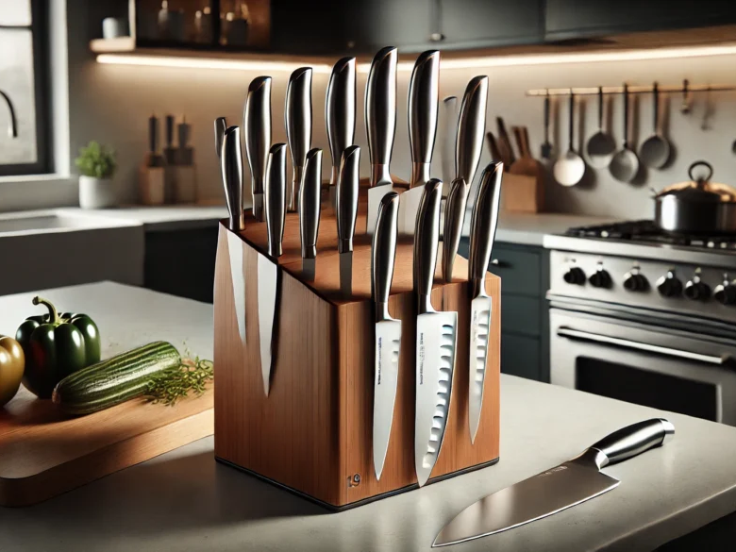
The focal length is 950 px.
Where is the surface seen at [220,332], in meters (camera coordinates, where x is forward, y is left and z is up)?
(1.05, 0.16, -0.06)

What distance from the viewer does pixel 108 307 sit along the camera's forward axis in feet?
6.55

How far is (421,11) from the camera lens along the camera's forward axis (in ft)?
12.5

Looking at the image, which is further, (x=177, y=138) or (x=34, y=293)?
(x=177, y=138)

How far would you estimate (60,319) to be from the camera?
1.29 meters

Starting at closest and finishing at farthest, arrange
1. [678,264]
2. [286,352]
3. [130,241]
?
1. [286,352]
2. [678,264]
3. [130,241]

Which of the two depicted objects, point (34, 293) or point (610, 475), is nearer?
point (610, 475)

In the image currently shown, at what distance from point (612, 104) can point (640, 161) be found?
0.25 m

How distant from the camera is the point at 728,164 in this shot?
134 inches

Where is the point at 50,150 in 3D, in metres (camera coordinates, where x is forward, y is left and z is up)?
(4.09, 1.37, 0.54)

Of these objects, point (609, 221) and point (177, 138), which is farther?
point (177, 138)

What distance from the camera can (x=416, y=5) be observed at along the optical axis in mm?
3824

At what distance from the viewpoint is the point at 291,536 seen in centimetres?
89

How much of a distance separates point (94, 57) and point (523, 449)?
339cm

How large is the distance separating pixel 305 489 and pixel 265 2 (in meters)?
3.63

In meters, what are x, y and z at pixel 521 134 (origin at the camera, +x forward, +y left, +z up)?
(3.98, -0.64, 0.59)

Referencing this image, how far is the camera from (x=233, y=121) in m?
4.57

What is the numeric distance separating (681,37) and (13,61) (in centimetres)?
264

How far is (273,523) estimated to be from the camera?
0.92m

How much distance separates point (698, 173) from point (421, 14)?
4.06 ft

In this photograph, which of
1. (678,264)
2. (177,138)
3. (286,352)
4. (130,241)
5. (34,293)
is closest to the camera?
(286,352)

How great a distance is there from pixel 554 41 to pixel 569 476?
8.67 feet

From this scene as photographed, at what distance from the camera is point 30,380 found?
1.22 m
